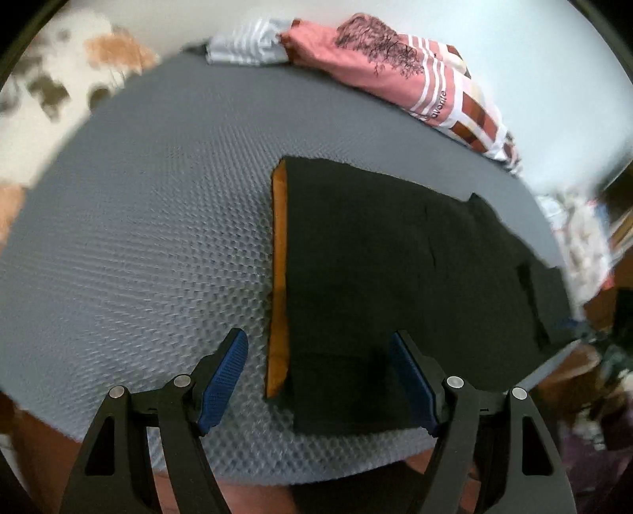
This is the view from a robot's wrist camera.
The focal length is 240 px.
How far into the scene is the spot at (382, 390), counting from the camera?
Approximately 0.118 metres.

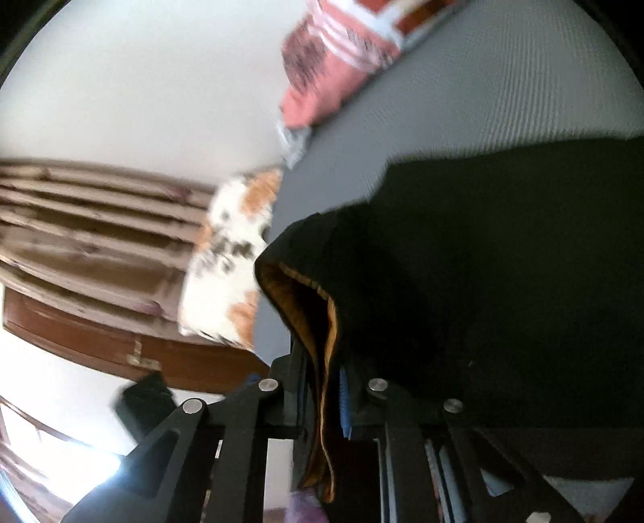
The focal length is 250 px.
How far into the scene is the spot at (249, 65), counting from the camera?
Approximately 0.429 metres.

